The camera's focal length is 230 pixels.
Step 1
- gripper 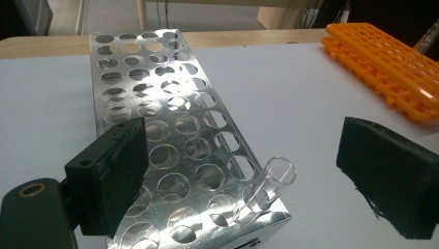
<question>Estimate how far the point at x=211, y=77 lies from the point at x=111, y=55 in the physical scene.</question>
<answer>~15.7 cm</answer>
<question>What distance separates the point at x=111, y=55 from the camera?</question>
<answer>I'd estimate 22.0 cm.</answer>
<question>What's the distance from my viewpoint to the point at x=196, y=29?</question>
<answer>Estimated at 189.0 cm.</answer>
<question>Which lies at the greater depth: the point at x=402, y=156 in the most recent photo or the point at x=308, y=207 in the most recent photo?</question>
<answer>The point at x=308, y=207 in the most recent photo, it's more distant.</answer>
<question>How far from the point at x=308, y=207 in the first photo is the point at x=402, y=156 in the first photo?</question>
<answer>They're about 17.5 cm apart.</answer>
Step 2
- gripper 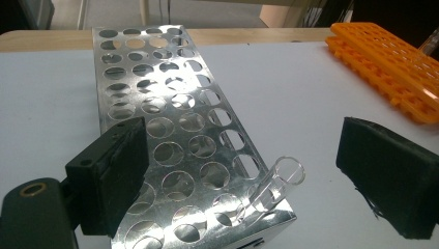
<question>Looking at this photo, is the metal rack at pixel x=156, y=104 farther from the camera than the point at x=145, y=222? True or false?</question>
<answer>true</answer>
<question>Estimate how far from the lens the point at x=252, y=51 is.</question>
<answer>Around 40.7 cm.</answer>
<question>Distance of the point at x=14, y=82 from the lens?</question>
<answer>Depth: 26.6 cm.</answer>
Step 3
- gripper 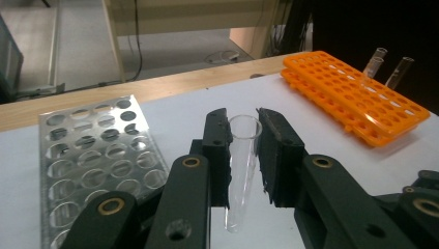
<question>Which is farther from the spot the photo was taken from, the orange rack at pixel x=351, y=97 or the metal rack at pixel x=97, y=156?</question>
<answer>I think the orange rack.</answer>
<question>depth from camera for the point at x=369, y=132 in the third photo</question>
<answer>Looks like 35.8 cm.</answer>
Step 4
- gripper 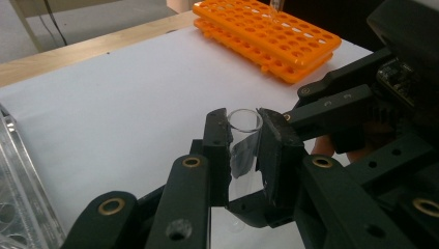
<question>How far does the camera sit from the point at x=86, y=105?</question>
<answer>Maybe 29.0 cm.</answer>
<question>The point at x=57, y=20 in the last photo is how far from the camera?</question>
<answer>Roughly 181.9 cm.</answer>
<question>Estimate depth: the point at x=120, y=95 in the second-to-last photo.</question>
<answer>Its depth is about 43.1 cm.</answer>
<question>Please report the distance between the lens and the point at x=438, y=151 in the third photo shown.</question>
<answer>I'd estimate 37.1 cm.</answer>
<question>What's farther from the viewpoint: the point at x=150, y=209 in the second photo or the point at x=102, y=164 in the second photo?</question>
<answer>Farther: the point at x=150, y=209 in the second photo</answer>
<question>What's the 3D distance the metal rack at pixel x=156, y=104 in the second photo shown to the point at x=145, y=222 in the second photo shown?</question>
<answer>Just about 9.0 cm.</answer>
